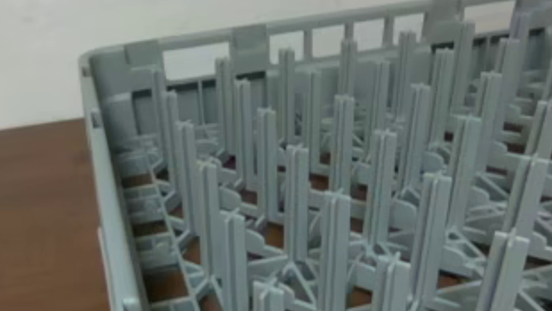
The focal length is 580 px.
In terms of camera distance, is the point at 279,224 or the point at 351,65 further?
the point at 351,65

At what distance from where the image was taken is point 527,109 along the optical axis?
54.3 centimetres

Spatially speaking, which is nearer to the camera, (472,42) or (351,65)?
(351,65)

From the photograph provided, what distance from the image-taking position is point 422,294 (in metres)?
0.331

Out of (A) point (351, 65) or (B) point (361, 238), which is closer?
(B) point (361, 238)

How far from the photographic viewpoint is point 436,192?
1.023 ft

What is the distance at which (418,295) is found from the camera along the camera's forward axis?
330 millimetres

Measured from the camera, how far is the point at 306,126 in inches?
19.33

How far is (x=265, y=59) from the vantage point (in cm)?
50.4

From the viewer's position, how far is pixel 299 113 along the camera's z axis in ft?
1.701

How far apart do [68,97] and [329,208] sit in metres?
0.384

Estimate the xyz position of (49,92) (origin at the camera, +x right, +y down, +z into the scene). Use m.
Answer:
(-0.231, -0.065, 0.567)

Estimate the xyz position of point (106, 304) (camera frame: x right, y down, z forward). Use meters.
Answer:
(-0.105, 0.093, 0.346)

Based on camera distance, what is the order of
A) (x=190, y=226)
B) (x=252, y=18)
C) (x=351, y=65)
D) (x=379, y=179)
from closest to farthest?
(x=379, y=179)
(x=190, y=226)
(x=351, y=65)
(x=252, y=18)

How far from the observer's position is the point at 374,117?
0.490 metres

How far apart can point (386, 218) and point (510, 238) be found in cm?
12.6

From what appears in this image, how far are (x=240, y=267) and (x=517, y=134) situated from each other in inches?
12.39

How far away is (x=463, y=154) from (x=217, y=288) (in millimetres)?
166

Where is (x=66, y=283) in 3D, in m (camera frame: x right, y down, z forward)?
(-0.137, 0.084, 0.362)

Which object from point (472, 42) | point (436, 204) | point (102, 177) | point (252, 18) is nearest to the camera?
point (102, 177)

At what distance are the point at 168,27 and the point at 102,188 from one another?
339mm

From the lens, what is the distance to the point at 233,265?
28.2 cm

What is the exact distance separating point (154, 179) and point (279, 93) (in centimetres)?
12.8
